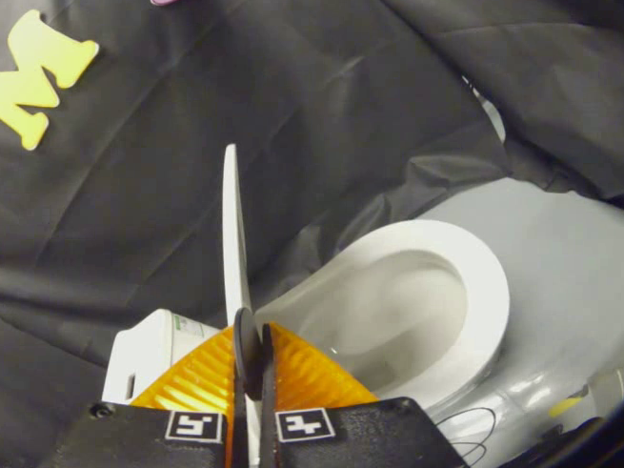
The toilet seat at pixel column 482, row 305 has a depth from the camera of 34 centimeters.
Depth-wise, of the black cloth wall at pixel column 229, row 87 and pixel column 425, row 157, the nearer is the black cloth wall at pixel column 229, row 87.
Out of pixel column 329, row 83 and pixel column 479, row 86, closest to the camera is pixel column 479, row 86.
Comparing how far pixel column 256, row 145 and pixel column 110, row 17 are from the camera, the nearer is pixel column 110, row 17.
The distance from the camera to pixel column 304, row 312 is 57 centimeters.
The camera sees pixel column 12, row 196 at a depth of 61 centimeters.
As the crow flies, the toilet seat at pixel column 482, row 305 to the black cloth wall at pixel column 229, row 87 is 85 centimeters.
